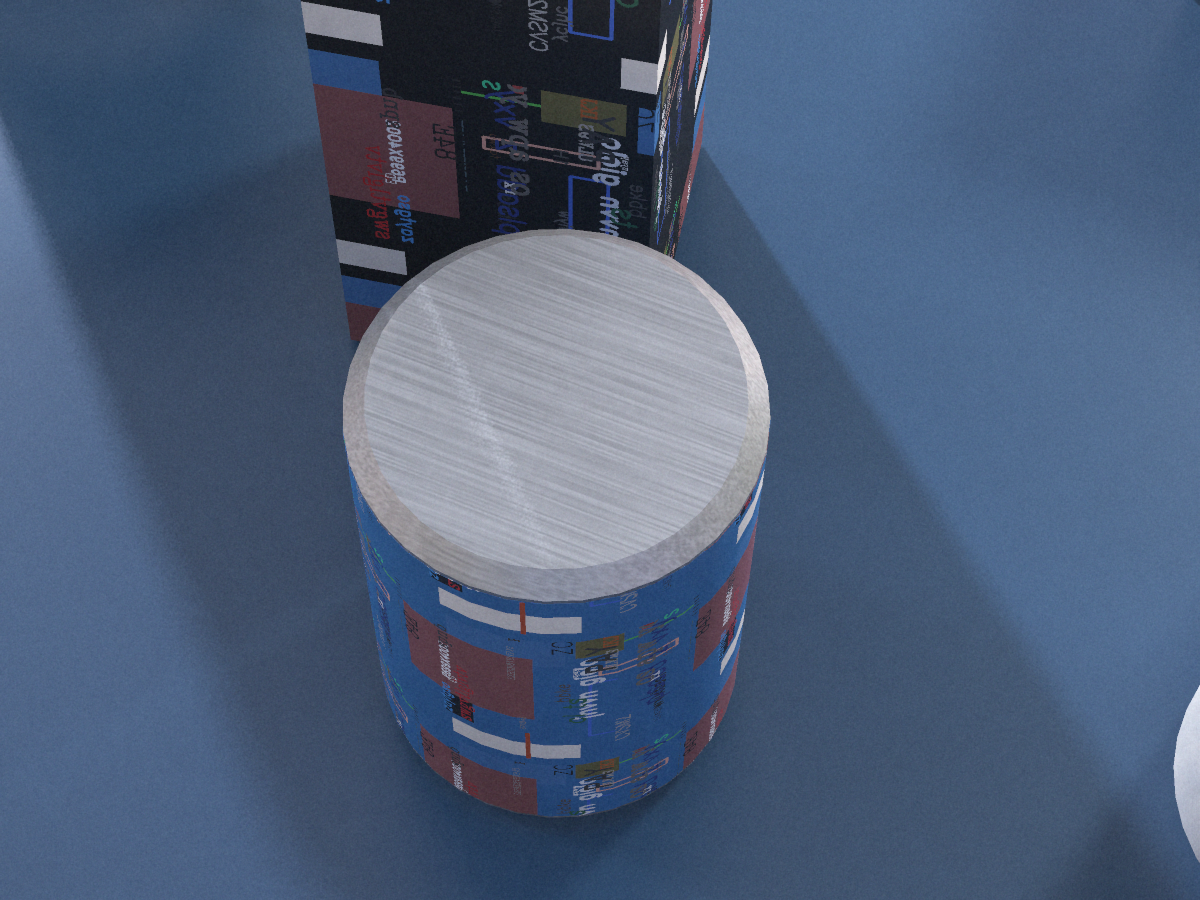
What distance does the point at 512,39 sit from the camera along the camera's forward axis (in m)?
0.463

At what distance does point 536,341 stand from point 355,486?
1.58 inches

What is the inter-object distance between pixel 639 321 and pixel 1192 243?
0.630 ft

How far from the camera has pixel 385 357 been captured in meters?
0.442

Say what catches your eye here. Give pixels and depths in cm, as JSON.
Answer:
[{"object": "can", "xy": [557, 514], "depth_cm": 42.8}]

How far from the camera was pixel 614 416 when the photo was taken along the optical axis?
17.21 inches

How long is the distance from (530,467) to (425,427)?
20 millimetres

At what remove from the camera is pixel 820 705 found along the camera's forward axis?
1.742 feet

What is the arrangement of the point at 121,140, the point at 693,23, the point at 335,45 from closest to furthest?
the point at 335,45 < the point at 693,23 < the point at 121,140

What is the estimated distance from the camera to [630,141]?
1.584ft

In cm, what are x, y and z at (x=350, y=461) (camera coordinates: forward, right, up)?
(43.7, -4.3, -0.2)

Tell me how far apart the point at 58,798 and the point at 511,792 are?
94 mm

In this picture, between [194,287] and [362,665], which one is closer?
[362,665]

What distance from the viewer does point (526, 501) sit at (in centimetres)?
42.9

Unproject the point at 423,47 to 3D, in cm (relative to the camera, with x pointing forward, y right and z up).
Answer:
(47.1, -3.2, 7.4)

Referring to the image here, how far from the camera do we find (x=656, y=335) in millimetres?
445

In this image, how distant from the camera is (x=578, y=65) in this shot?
466mm

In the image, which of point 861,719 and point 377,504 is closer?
point 377,504
